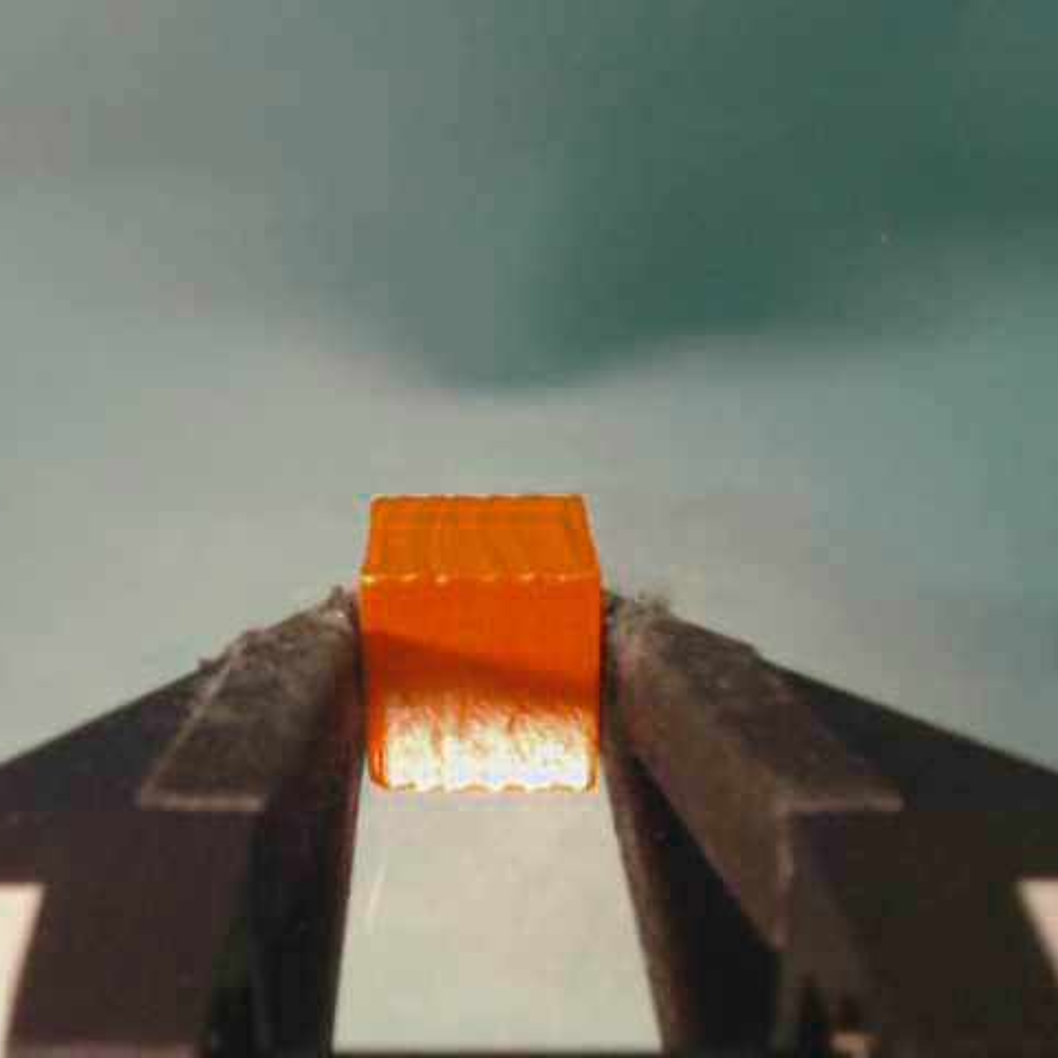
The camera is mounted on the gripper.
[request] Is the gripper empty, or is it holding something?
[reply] The gripper is holding something between its two fingers.
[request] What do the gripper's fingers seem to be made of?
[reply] They seem to be made of dark plastic.
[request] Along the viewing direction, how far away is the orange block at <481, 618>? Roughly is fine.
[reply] approx. 0.13 m
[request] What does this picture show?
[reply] It shows an orange block between two dark gripper fingers, above a pale, blurry surface with a greenish shadow.
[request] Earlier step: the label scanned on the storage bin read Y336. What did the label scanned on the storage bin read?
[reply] The label read Y336.
